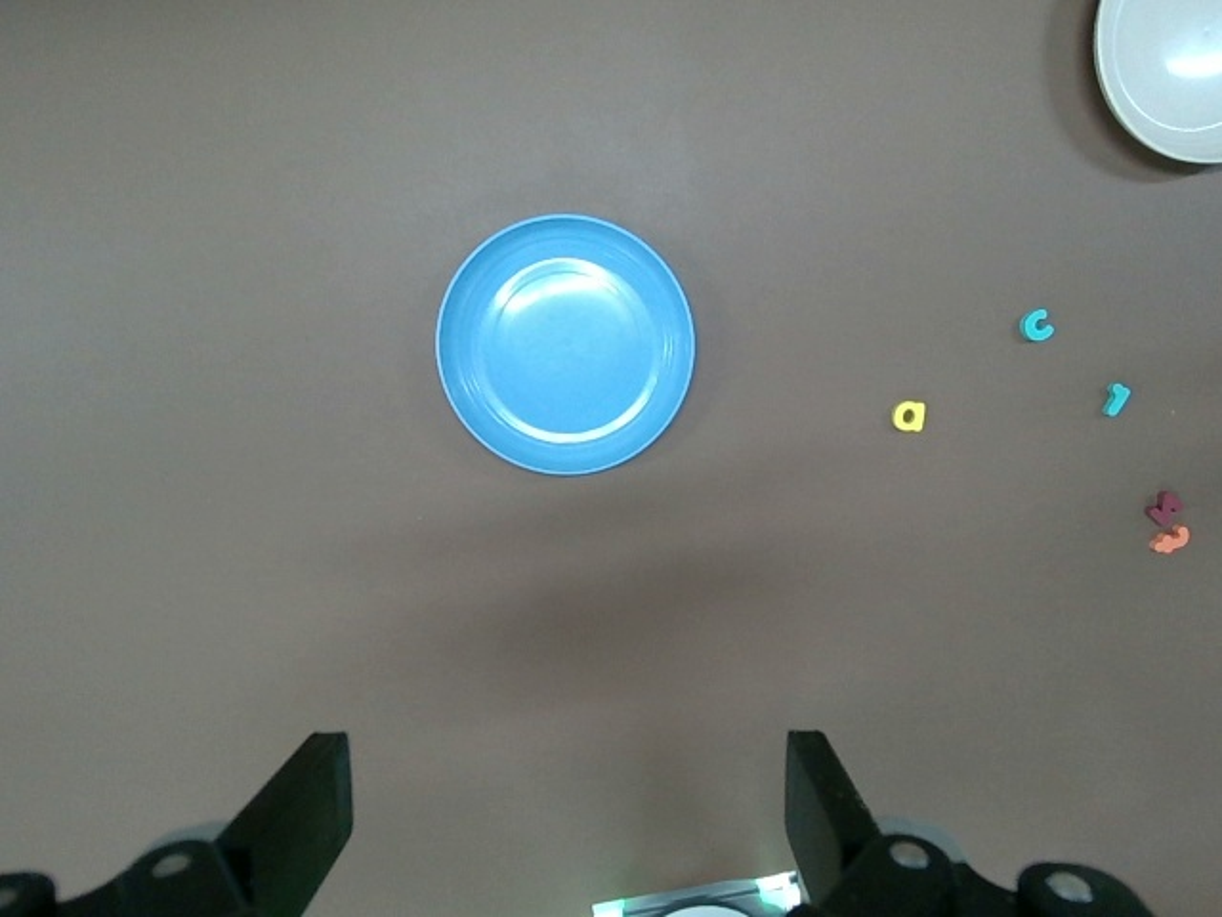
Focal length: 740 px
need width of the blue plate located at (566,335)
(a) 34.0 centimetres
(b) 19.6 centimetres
b
